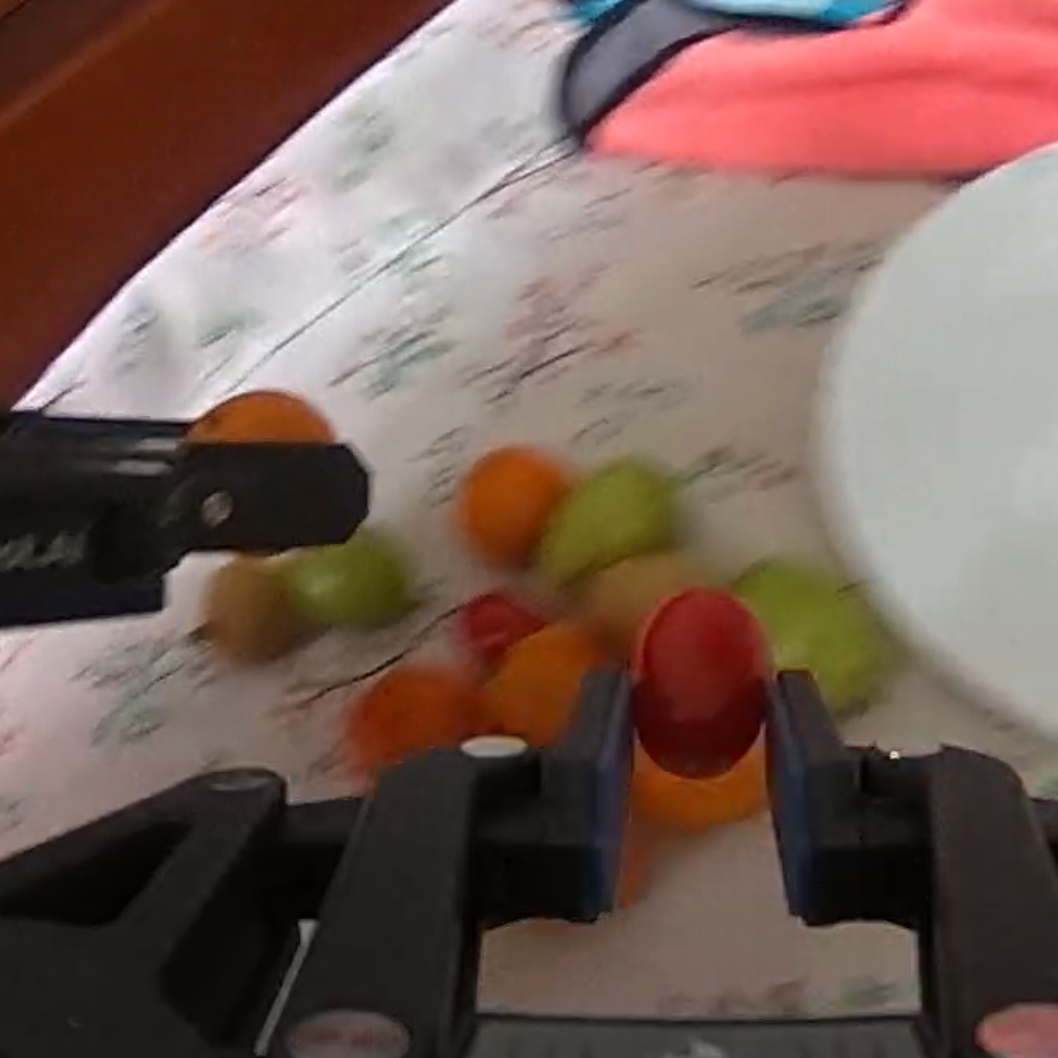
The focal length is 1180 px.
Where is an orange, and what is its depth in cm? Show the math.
Location: (510, 492)
Edge pixels: (479, 553), (534, 450)
Size in the image = sqrt((534 - 479)^2 + (553 - 450)^2) = 117 px
Real size ≈ 2.9 cm
Distance = focal length * real size / size in the image = 1180 * 2.9 / 117 = 29.2 cm
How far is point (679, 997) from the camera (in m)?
0.203
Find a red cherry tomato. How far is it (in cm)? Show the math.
Location: (702, 650)
Edge pixels: (701, 590), (701, 778)
Size in the image = 778 - 590 = 188 px
Real size ≈ 2.3 cm
Distance = focal length * real size / size in the image = 1180 * 2.3 / 188 = 14.4 cm
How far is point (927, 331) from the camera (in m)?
0.294
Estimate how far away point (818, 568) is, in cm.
26.5
